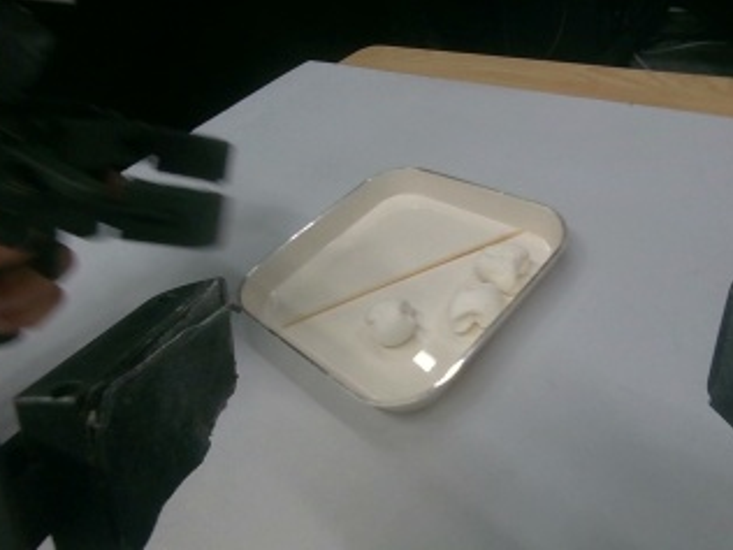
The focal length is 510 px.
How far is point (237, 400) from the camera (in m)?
0.258
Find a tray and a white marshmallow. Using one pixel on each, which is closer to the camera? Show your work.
Tray: pixel (393, 251), depth: about 31.3 cm
White marshmallow: pixel (390, 319), depth: about 25.1 cm
Compare the depths: 25.1 < 31.3
Answer: white marshmallow
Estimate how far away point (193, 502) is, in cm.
22.2
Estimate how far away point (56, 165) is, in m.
0.206
